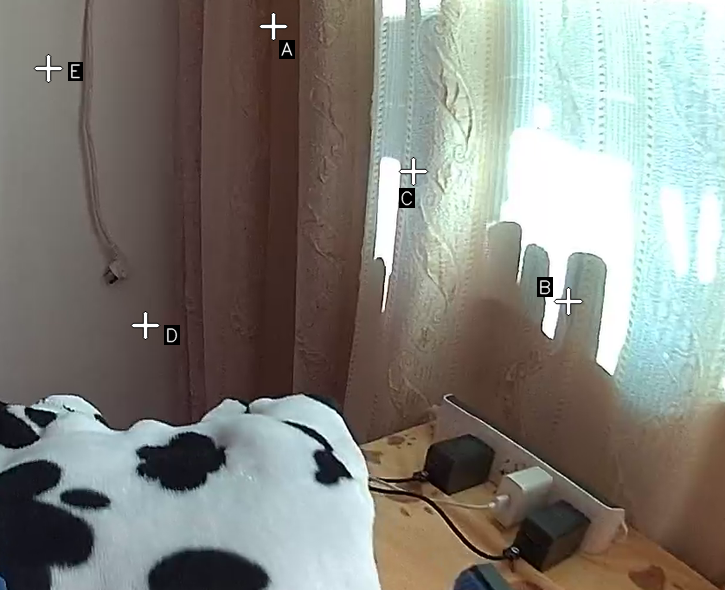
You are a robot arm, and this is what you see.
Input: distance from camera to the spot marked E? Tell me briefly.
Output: 71 centimetres or so.
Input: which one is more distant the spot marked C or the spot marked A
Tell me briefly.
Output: The spot marked A is further.
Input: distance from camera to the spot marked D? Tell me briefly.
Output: 90 centimetres, roughly.
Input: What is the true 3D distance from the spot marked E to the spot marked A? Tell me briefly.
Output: Just about 37 centimetres.
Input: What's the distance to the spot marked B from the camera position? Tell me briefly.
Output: About 50 centimetres.
